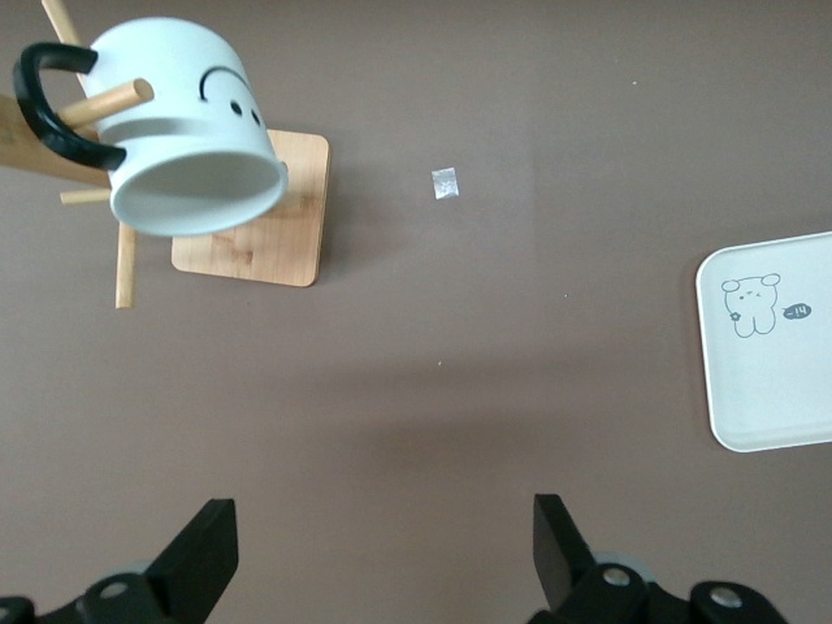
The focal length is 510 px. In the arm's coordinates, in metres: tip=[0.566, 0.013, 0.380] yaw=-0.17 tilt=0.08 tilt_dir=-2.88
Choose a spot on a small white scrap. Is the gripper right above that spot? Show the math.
Small white scrap: pixel (446, 187)
Where the gripper would land: (437, 331)
Offset right in the picture ≈ 0.012 m
Offset up in the picture ≈ 0.152 m
Picture right, in the arm's axes = (cos(yaw), sin(yaw)) = (cos(-0.17), sin(-0.17)) = (0.986, -0.169)
Picture up, in the arm's axes = (-sin(yaw), cos(yaw)) = (0.169, 0.986)
Move = offset right · picture right + offset up · picture up = 0.012 · (0.986, -0.169) + 0.152 · (0.169, 0.986) = (0.038, 0.148) m
Goal = tip + move = (0.566, 0.013) + (0.038, 0.148) = (0.604, 0.161) m
Distance to move = √(0.038² + 0.148²) = 0.153 m
Lined up (within 0.02 m)? 0.153 ≥ 0.02, so no
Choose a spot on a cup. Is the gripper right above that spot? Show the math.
Cup: pixel (172, 156)
Where the gripper would land: (437, 331)
Offset right in the picture ≈ -0.104 m
Offset up in the picture ≈ 0.128 m
Picture right, in the arm's axes = (cos(yaw), sin(yaw)) = (cos(-0.17), sin(-0.17)) = (0.986, -0.169)
Picture up, in the arm's axes = (-sin(yaw), cos(yaw)) = (0.169, 0.986)
Move = offset right · picture right + offset up · picture up = -0.104 · (0.986, -0.169) + 0.128 · (0.169, 0.986) = (-0.081, 0.144) m
Goal = tip + move = (0.566, 0.013) + (-0.081, 0.144) = (0.485, 0.157) m
Distance to move = √((-0.081)² + 0.144²) = 0.165 m
Lined up (within 0.02 m)? 0.165 ≥ 0.02, so no
